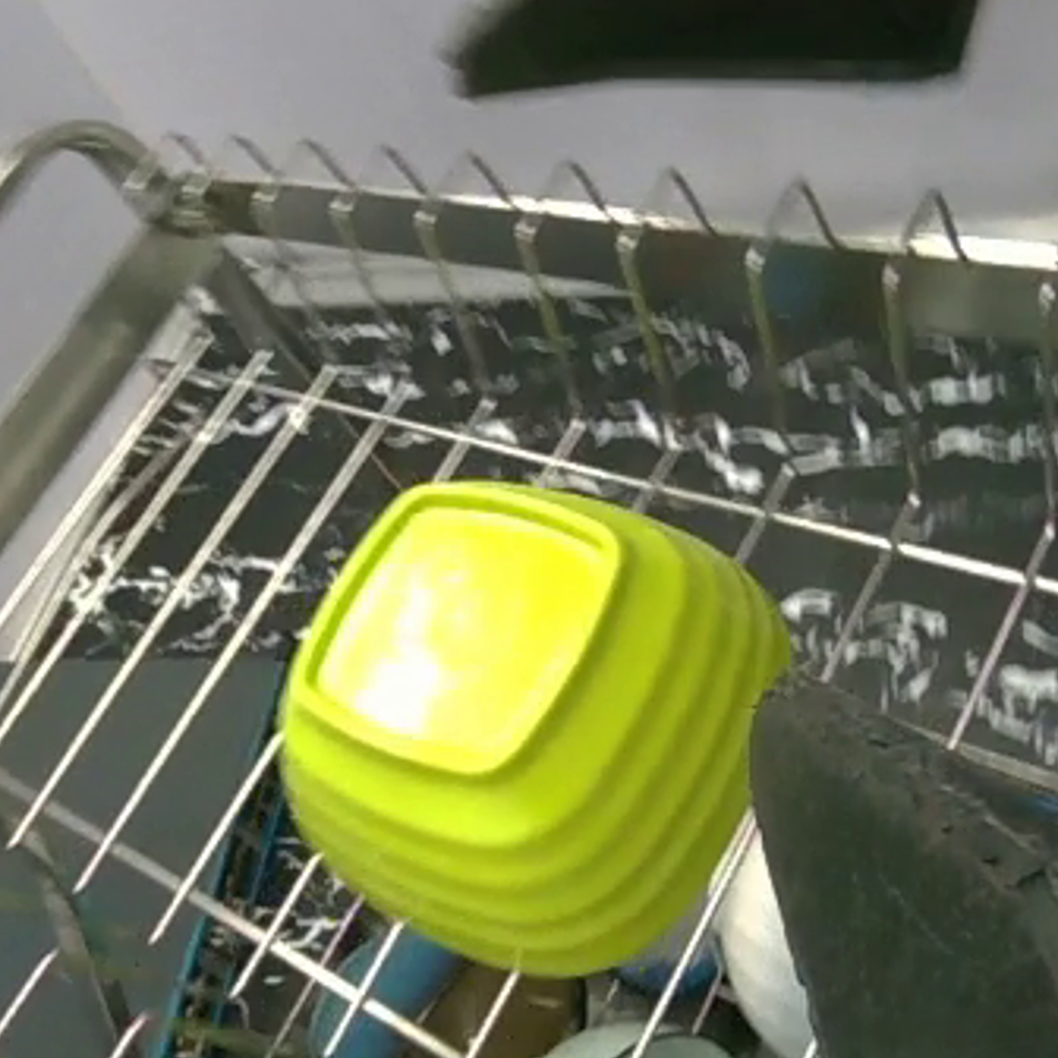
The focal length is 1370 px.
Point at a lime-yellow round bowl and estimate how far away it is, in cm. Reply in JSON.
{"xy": [540, 656], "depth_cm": 26.0}
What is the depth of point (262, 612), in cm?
82.6
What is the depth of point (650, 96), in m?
0.803
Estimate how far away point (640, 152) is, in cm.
84.0
